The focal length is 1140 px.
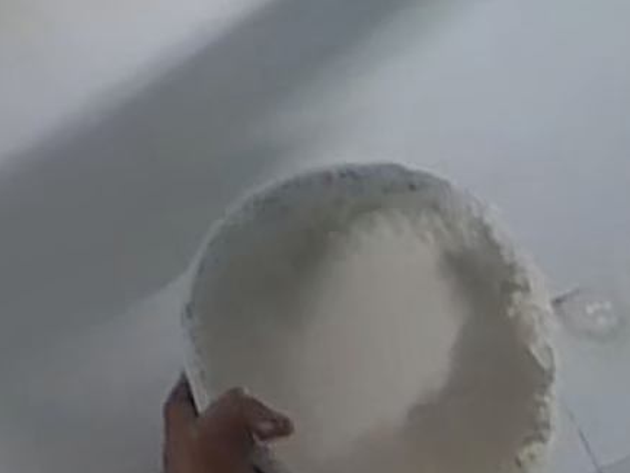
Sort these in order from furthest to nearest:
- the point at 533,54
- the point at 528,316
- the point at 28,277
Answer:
the point at 533,54 > the point at 28,277 > the point at 528,316

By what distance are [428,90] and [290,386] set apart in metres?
0.977

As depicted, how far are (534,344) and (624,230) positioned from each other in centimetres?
105.1

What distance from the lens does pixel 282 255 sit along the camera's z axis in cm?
64.0

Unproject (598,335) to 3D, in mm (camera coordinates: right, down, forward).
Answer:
(390, 136, 1556)

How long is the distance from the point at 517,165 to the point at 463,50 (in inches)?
6.92

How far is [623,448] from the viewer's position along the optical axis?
1511 mm

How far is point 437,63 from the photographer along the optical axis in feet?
5.065

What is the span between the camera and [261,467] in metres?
0.521

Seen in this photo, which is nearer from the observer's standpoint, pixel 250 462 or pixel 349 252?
pixel 250 462

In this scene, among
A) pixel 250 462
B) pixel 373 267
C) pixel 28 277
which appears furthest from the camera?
pixel 28 277

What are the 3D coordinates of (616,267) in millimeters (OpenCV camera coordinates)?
(419, 42, 1575)

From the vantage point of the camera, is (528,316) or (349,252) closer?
(528,316)

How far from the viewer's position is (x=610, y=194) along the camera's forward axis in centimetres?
157.8

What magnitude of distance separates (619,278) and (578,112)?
238 mm

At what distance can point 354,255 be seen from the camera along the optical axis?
0.642 meters

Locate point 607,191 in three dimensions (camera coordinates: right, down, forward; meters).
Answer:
(0.408, -0.063, 1.578)

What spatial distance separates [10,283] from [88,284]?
9.5 cm

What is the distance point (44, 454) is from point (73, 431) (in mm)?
47

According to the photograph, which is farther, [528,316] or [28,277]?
[28,277]

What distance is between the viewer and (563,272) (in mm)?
1578

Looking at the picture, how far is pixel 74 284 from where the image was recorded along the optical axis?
1438mm

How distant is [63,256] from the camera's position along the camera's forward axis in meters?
1.419
